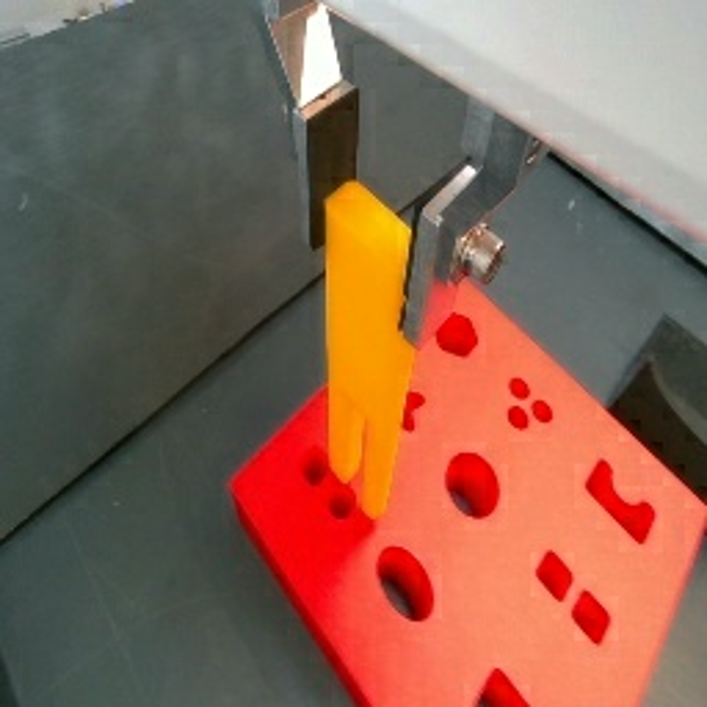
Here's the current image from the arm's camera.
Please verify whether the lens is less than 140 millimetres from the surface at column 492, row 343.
No.
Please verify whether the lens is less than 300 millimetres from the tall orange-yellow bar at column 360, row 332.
Yes.
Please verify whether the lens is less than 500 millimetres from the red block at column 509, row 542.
Yes.
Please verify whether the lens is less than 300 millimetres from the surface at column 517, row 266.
No.
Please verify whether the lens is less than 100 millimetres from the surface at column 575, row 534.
No.
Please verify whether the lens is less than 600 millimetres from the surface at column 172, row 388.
Yes.
